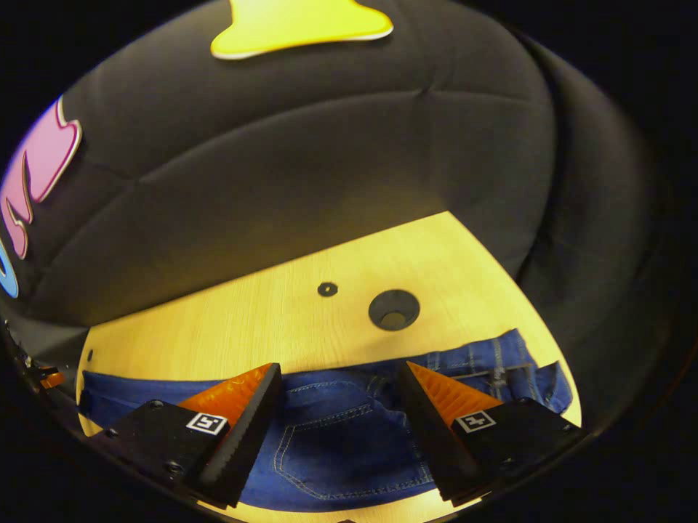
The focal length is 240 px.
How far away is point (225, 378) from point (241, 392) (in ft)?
0.55

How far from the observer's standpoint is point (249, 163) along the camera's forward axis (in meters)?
0.20

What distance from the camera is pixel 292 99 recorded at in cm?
15.4

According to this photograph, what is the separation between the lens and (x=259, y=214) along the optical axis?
0.824 feet

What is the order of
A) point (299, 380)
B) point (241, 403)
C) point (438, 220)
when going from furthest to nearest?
1. point (438, 220)
2. point (299, 380)
3. point (241, 403)

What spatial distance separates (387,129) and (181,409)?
28.9cm

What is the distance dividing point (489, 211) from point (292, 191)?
305 millimetres

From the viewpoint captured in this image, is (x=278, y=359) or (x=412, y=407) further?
(x=278, y=359)

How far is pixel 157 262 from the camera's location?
9.96 inches

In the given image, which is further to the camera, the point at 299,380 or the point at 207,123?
the point at 299,380

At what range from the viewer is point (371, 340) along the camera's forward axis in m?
0.22

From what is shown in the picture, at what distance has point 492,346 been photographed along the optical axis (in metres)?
0.18

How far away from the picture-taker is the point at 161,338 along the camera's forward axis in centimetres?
27.6

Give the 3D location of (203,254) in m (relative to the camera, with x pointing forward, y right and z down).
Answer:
(0.271, -0.196, -0.012)

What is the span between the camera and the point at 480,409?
73 mm

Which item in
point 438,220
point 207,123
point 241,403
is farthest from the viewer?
point 438,220

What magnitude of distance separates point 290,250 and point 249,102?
223 mm

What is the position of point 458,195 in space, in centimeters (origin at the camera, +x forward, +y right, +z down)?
(29.3, 15.7, -10.7)

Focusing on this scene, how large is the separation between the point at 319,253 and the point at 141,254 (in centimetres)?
26.8

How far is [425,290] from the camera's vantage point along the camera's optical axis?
24.9 cm

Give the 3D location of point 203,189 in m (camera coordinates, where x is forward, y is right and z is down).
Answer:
(0.200, -0.152, -0.088)

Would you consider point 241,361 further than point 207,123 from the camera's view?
Yes

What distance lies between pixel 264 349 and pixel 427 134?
13.08 inches
